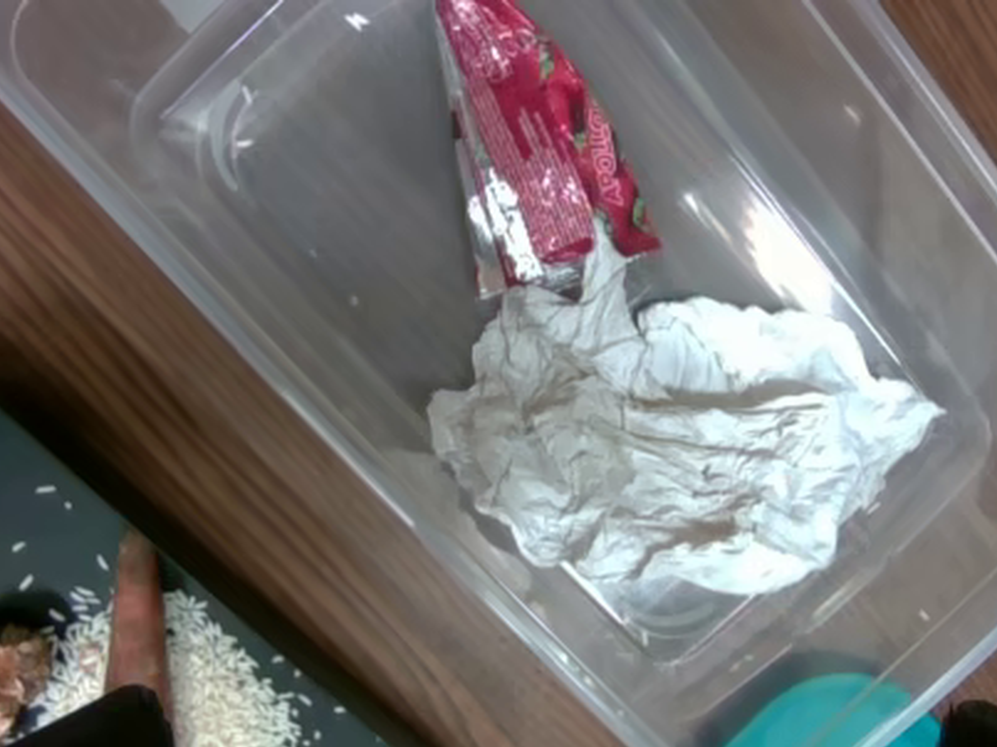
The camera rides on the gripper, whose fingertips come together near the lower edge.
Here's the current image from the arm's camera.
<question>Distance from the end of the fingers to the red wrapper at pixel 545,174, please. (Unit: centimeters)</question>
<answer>21.6</answer>
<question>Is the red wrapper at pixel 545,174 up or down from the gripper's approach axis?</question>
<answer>up</answer>
